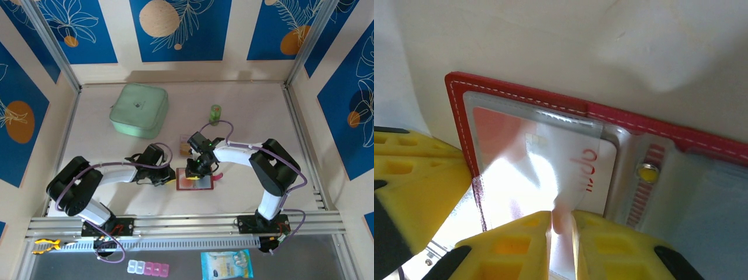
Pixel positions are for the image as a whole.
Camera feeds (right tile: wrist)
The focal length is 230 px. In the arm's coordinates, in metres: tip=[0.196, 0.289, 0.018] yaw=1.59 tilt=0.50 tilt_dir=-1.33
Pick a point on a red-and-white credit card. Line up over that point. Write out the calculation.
Red-and-white credit card: at (575, 169)
Spot straight below the gripper: (567, 215)
Gap right in the picture ≈ 0.003 m
Gap up in the picture ≈ 0.027 m
Picture right, in the arm's axes = (cos(yaw), sin(yaw)) = (cos(1.59), sin(1.59)) = (-0.019, 1.000)
Picture up, in the arm's axes = (-sin(yaw), cos(yaw)) = (-1.000, -0.019)
Move = gap right × picture right + gap up × picture up = 0.003 × (-0.019, 1.000) + 0.027 × (-1.000, -0.019) = (-0.027, 0.002) m
New position = tip + move = (0.196, 0.289) + (-0.027, 0.002) = (0.169, 0.291) m
Distance to move = √((-0.027)² + 0.002²) = 0.027 m
Lined up before moving (within 0.02 m)? 0.027 ≥ 0.02, so no
